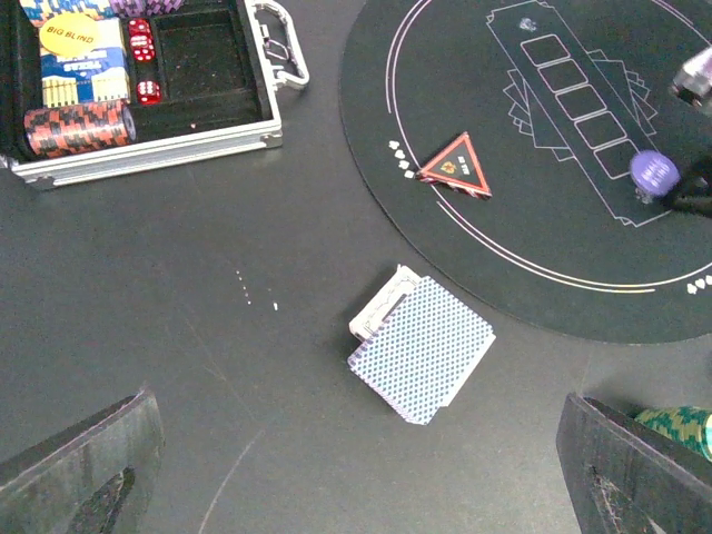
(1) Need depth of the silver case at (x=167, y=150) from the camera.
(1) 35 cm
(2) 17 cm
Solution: (1)
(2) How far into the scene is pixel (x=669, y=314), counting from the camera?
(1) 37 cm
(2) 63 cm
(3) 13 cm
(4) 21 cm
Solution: (1)
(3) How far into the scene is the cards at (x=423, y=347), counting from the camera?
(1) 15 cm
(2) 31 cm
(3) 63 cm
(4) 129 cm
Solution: (2)
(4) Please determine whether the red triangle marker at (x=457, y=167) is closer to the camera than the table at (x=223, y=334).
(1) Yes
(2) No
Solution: (2)
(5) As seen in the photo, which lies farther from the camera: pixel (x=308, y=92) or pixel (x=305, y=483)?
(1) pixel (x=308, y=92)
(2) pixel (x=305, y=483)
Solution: (1)
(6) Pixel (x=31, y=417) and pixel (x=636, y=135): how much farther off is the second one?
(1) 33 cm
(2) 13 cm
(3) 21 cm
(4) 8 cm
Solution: (2)
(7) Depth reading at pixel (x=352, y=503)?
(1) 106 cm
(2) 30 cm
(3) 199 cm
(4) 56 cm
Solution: (2)
